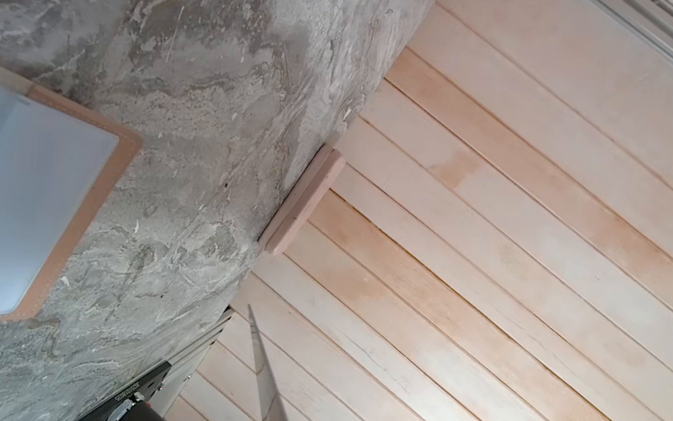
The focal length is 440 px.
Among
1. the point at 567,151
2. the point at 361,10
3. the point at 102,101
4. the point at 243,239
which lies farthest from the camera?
the point at 567,151

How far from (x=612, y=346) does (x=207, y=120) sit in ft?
2.423

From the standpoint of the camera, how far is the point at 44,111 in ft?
0.517

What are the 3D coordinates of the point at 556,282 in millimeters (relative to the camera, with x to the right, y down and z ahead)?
(358, 114, 733)

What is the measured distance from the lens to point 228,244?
510 millimetres

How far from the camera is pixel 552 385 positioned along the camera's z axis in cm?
74.3

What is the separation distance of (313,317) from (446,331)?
236mm

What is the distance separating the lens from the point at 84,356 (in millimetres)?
344

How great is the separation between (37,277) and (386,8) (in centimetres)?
40.5

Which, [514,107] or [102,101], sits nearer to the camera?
[102,101]

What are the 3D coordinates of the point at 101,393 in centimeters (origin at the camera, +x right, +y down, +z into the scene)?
(-24.5, 17.8, 43.1)

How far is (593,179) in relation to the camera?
714 millimetres

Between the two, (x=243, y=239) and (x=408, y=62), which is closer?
(x=243, y=239)

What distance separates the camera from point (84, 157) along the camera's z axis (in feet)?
0.607

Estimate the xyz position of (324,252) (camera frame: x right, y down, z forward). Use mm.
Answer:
(-23, 74, 789)

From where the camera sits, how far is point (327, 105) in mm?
506

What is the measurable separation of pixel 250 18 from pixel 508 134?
565mm

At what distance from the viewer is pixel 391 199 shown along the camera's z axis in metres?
0.765

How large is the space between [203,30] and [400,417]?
0.731 meters

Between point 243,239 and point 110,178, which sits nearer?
point 110,178

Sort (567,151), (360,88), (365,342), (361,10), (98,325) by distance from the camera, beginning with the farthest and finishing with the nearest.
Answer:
(365,342) > (567,151) > (360,88) > (361,10) > (98,325)

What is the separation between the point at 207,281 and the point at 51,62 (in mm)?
384

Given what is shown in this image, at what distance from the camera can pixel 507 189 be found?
736 millimetres
